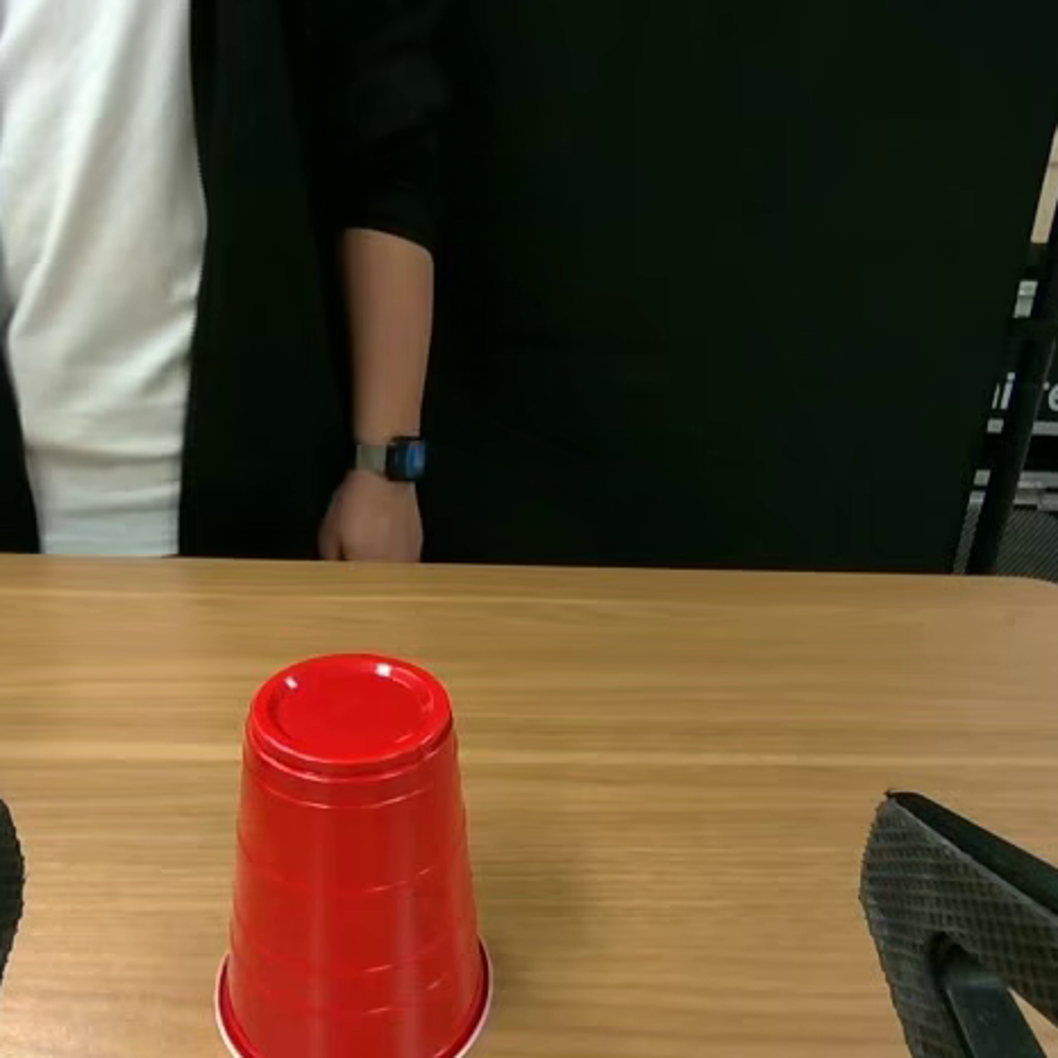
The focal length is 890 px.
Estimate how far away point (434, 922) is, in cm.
26.8
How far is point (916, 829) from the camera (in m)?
0.084
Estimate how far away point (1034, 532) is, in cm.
208.1
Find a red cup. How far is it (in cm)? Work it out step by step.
Location: (357, 961)
Endpoints: (239, 859), (468, 859)
Size in pixels = 468 - 239 = 229 px
True size: about 7.1 cm
Depth = focal length * true size / size in pixels = 890 * 7.1 / 229 = 27.6 cm
